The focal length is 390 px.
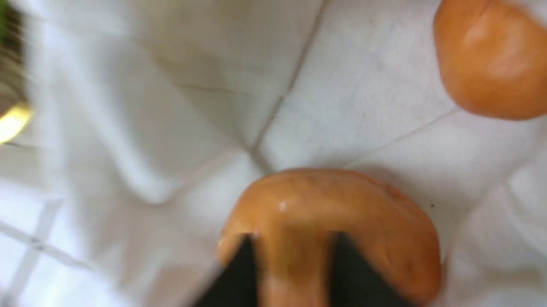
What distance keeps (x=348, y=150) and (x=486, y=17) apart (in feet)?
0.264

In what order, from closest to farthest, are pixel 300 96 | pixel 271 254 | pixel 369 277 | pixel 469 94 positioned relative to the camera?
pixel 369 277 < pixel 271 254 < pixel 469 94 < pixel 300 96

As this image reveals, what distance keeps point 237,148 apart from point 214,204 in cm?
2.7

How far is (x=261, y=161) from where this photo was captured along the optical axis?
186mm

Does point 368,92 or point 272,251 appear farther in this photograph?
point 368,92

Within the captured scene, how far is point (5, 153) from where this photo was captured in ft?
0.584

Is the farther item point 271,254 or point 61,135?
point 61,135

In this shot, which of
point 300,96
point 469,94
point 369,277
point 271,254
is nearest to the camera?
point 369,277

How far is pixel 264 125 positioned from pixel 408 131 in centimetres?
7.2

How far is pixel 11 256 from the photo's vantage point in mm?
188

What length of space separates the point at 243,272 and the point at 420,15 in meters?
0.152

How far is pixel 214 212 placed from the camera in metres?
0.173

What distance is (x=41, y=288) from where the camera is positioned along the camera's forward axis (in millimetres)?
192

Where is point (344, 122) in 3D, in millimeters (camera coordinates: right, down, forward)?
(31, -19, 190)

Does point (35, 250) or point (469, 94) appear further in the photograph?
point (35, 250)

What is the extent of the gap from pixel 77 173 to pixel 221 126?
7.4 centimetres

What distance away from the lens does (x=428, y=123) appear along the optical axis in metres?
0.194

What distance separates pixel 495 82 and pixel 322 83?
2.85 inches

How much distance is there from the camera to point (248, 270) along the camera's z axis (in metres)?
0.091

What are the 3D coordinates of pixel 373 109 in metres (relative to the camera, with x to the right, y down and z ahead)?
(0.045, -0.025, 0.190)

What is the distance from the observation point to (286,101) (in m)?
0.185

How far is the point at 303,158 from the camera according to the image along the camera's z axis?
0.191 m

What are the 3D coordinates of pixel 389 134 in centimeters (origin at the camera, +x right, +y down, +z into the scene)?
(5.3, -1.3, 19.4)
